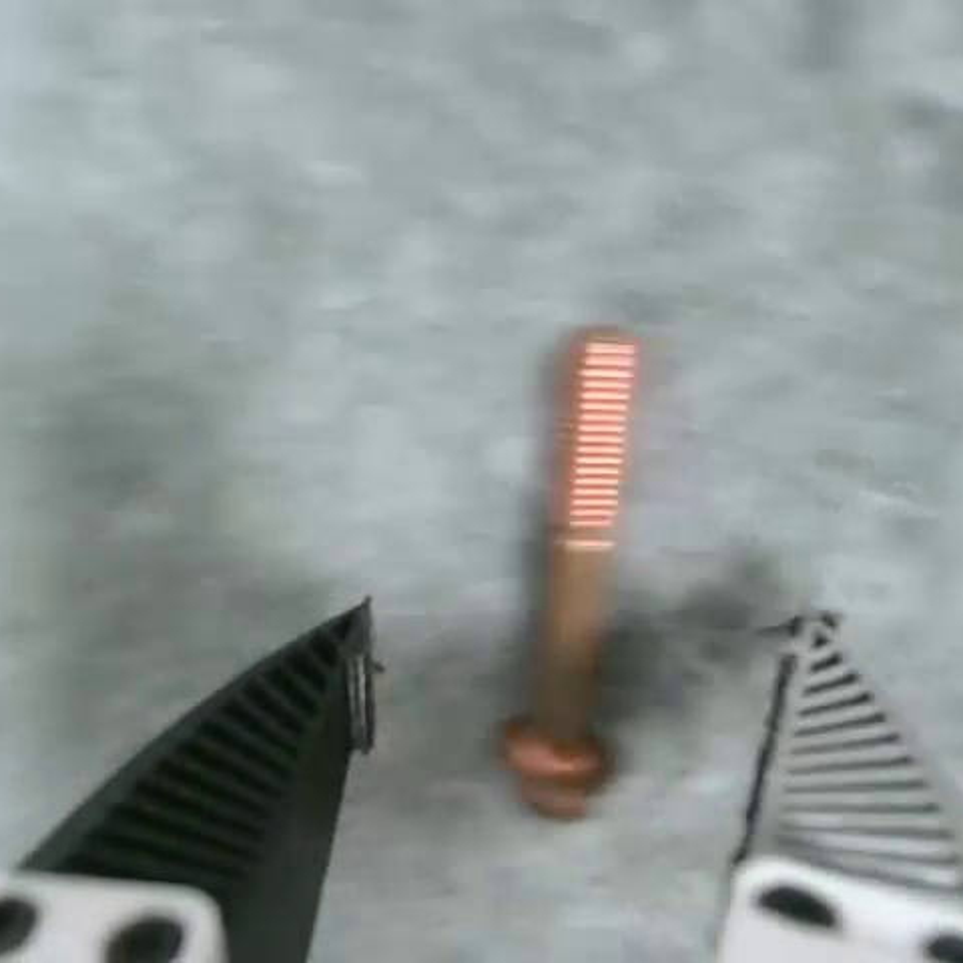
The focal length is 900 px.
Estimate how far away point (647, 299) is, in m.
0.12
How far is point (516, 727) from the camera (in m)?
0.15
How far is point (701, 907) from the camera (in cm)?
15.1
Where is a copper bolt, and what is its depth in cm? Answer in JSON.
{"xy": [552, 747], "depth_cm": 14.5}
